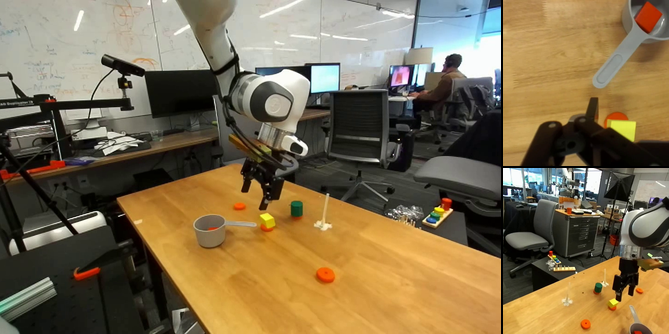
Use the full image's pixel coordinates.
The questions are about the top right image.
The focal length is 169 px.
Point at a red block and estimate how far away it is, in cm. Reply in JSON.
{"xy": [648, 17], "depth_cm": 22.5}
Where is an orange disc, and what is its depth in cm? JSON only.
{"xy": [617, 115], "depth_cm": 25.1}
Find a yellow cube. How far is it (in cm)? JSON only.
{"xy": [623, 129], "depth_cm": 22.2}
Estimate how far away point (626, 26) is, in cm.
23.2
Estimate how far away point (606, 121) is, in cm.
25.1
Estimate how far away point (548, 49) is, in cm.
23.7
